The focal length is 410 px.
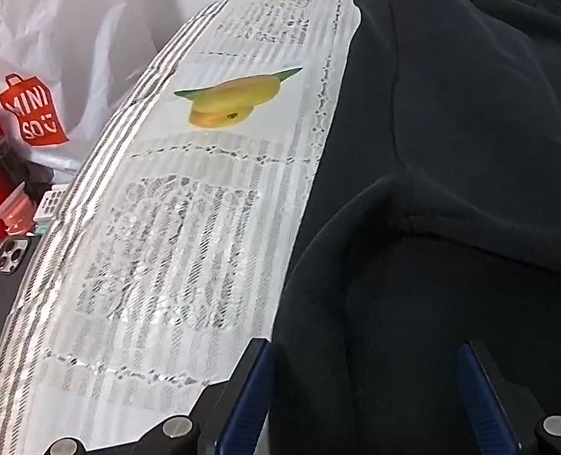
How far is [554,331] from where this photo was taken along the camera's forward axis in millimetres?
126

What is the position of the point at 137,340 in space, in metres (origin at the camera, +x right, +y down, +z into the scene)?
(-0.060, 0.045, 0.154)

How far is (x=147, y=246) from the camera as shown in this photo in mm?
184

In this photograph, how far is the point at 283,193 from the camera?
0.636 feet

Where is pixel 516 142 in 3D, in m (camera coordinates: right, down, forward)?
(0.114, -0.044, 0.172)

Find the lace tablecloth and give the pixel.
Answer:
(162, 208)

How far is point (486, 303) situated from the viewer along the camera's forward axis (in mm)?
139

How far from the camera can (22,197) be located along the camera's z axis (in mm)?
445

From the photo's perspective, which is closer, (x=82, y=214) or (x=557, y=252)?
(x=557, y=252)

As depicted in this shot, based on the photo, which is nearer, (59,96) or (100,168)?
(100,168)

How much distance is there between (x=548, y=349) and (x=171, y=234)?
170 millimetres

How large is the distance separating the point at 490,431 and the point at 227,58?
291 mm

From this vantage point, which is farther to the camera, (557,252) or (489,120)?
(489,120)

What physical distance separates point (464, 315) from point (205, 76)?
0.769 ft

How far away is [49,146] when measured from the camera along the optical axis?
0.43m

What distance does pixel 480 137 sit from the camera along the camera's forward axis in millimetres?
181

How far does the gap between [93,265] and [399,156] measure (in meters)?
0.16

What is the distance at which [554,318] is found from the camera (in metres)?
0.13
